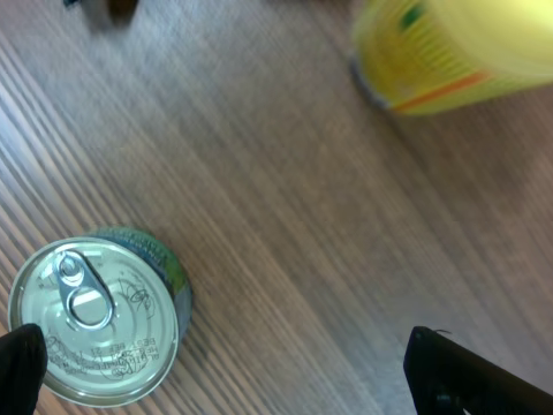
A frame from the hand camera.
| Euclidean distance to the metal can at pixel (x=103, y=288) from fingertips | 61 mm |
